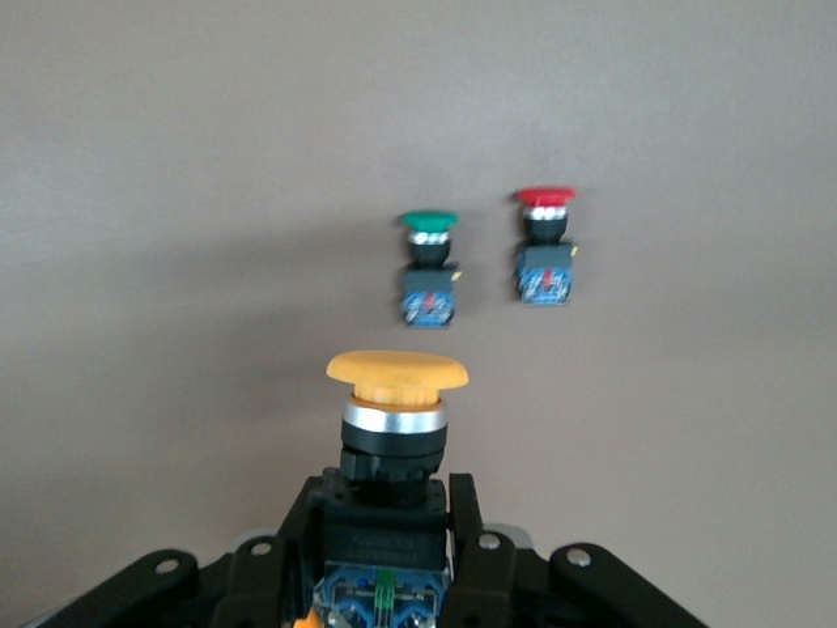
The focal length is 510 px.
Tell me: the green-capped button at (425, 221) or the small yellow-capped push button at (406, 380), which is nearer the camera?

the small yellow-capped push button

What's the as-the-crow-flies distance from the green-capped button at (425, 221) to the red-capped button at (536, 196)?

0.075 meters

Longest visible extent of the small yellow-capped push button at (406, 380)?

0.039 meters

